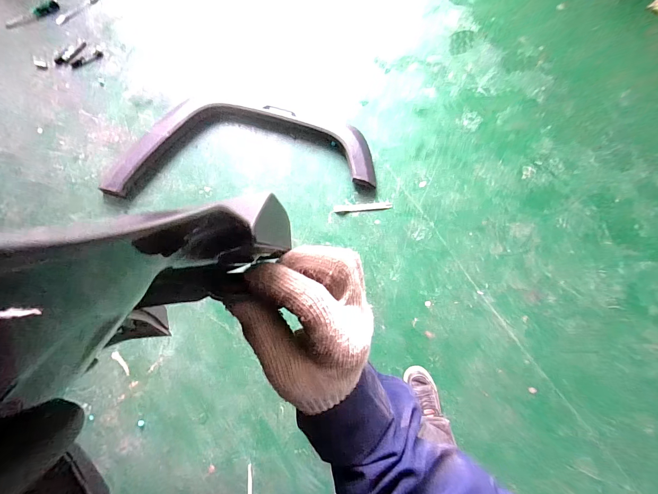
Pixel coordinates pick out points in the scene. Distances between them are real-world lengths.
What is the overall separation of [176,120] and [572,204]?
63.15 inches

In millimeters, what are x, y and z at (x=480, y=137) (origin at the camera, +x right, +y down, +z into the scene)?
(613, -443, 1229)

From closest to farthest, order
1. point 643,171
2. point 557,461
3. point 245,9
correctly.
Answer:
point 557,461 < point 643,171 < point 245,9

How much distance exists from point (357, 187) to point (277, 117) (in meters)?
0.442

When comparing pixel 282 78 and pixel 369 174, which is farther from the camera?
pixel 282 78

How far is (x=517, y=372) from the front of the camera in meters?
1.110

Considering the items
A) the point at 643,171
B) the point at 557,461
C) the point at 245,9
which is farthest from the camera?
the point at 245,9

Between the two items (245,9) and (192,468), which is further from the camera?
(245,9)

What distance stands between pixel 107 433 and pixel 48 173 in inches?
41.85

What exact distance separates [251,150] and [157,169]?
38.6cm

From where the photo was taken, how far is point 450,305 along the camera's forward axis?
1.153 m

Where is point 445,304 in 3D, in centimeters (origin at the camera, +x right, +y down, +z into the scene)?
(44.3, 21.7, 115.6)

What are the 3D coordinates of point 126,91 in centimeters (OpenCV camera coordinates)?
(-87.2, -66.8, 130.9)

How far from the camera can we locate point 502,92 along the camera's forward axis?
48.53 inches

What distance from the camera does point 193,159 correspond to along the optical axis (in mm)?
1262

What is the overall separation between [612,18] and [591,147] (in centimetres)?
53.5

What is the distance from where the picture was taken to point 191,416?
1115 mm

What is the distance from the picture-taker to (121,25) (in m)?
1.353

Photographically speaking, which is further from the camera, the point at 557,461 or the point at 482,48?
the point at 482,48

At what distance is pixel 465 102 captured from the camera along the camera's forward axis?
1245 millimetres

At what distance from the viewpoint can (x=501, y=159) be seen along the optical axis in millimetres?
1209

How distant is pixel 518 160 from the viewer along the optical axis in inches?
47.26

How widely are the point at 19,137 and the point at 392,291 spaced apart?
5.580 feet
